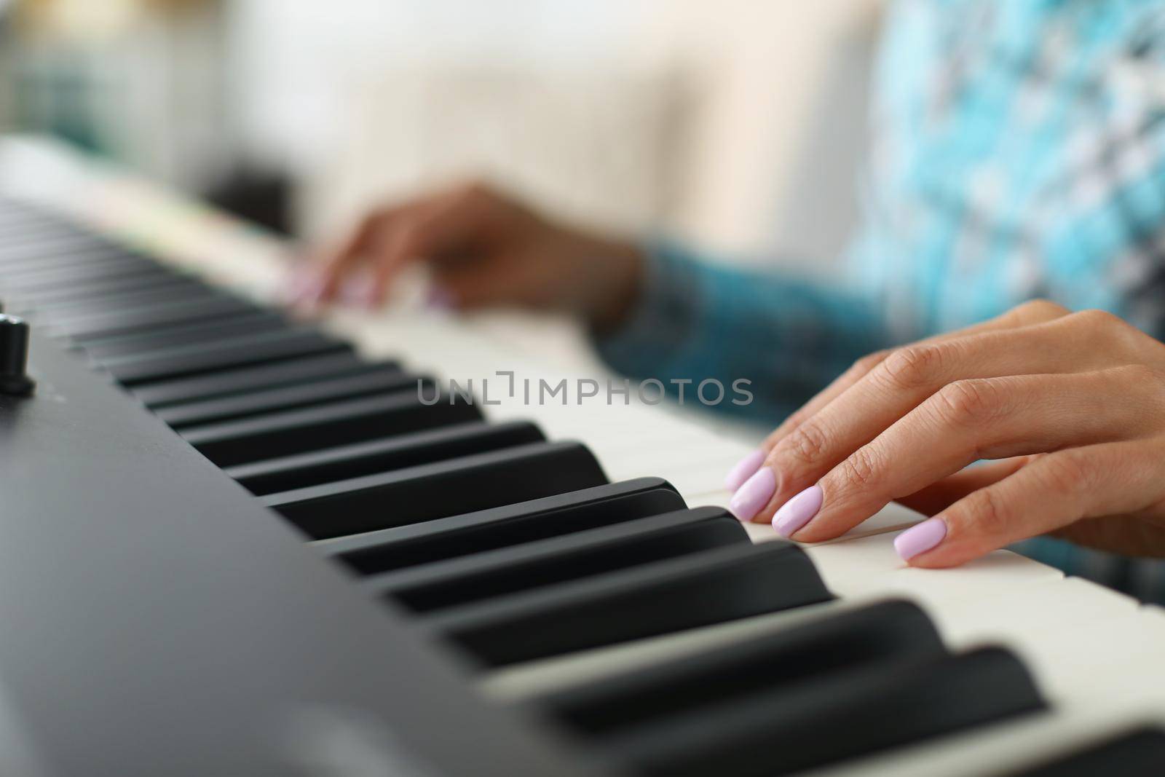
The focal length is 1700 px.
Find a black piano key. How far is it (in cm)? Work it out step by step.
Position in the image: (633, 605)
Opposite edges: (434, 633), (815, 570)
Size in pixels = √((815 − 434)² + (633 − 570)²) = 386 px
Physical size ≈ 8.0 cm
Depth = focal length × physical size / size in pixels = 1700 × 8.0 / 386 = 35.2 cm
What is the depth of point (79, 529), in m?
0.372
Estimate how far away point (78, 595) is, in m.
0.348
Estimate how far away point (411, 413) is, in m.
0.466
